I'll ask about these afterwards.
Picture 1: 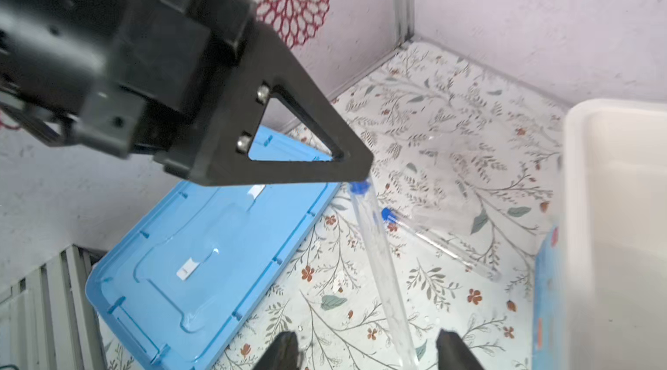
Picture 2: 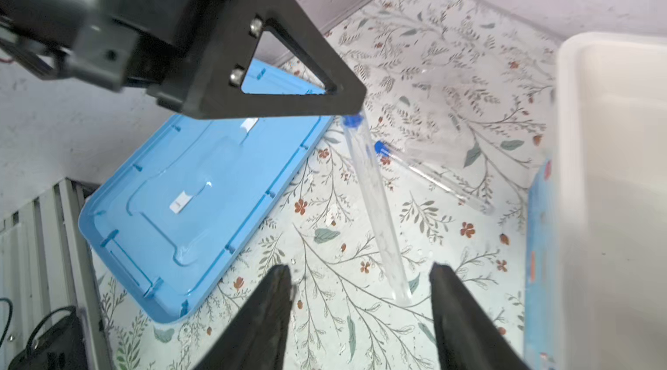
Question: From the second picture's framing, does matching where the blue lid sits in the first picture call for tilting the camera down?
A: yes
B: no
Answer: B: no

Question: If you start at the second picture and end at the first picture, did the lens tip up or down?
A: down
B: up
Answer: B: up

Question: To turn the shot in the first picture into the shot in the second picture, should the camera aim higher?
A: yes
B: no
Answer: B: no

